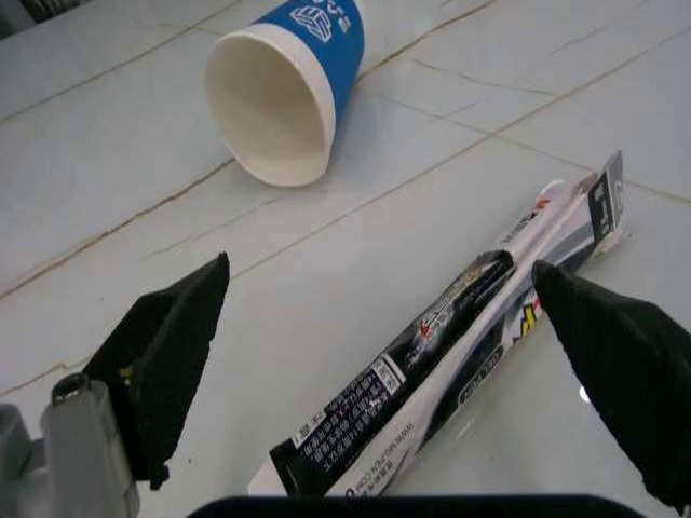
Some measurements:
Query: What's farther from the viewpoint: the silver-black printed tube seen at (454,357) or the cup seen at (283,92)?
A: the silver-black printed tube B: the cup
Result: B
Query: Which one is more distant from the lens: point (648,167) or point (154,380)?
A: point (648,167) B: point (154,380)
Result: A
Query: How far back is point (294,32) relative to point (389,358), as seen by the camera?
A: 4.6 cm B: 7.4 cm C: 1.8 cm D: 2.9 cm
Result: B
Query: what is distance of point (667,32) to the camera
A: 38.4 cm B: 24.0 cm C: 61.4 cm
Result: B
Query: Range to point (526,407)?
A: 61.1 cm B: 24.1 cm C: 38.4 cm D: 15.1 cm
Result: D
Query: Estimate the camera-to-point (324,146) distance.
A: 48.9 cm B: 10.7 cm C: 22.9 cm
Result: C
